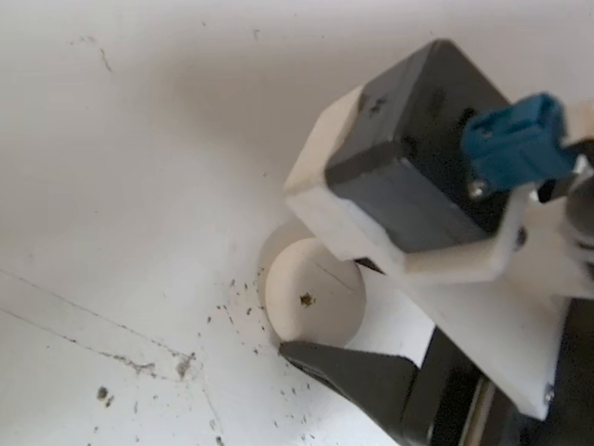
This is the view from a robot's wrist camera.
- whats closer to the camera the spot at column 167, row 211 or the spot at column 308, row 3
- The spot at column 167, row 211
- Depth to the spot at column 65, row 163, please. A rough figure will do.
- 0.20 metres
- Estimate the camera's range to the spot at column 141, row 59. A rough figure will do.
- 0.23 metres
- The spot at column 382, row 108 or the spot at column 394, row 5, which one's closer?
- The spot at column 382, row 108
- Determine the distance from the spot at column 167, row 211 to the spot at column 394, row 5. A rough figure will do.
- 0.20 metres
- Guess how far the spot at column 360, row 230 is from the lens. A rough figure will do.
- 0.12 metres
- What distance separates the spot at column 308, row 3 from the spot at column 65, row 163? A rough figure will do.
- 0.16 metres
